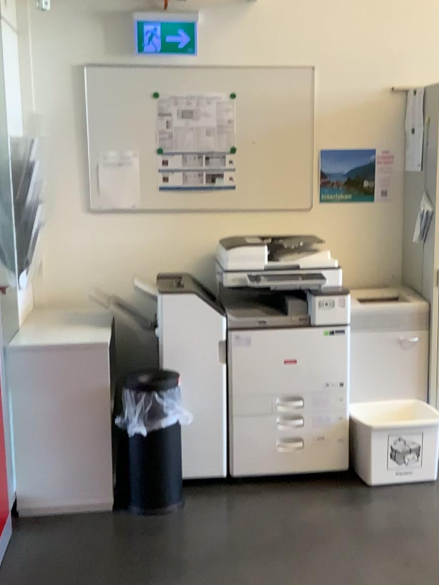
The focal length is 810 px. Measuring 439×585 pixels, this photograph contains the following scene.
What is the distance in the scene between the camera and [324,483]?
3891 millimetres

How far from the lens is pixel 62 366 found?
11.5ft

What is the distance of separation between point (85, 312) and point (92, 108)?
106 centimetres

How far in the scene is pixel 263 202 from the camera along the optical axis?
4.38 meters

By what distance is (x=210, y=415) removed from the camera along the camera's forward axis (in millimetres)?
3811

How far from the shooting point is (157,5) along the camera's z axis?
4.20 metres

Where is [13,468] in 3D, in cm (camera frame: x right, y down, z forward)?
(-90, 77, 356)

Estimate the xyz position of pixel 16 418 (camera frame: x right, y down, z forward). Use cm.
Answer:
(-88, 55, 353)

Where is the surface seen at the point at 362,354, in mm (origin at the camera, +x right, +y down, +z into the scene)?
(719, 311, 4027)

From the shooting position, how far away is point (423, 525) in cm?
341

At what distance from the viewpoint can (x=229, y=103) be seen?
13.9 feet

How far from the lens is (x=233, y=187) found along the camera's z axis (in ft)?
14.2

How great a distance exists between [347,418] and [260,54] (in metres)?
1.94

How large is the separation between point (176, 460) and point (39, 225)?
4.87 feet

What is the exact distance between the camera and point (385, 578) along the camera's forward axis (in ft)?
9.82

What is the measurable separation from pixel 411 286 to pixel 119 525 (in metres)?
1.93
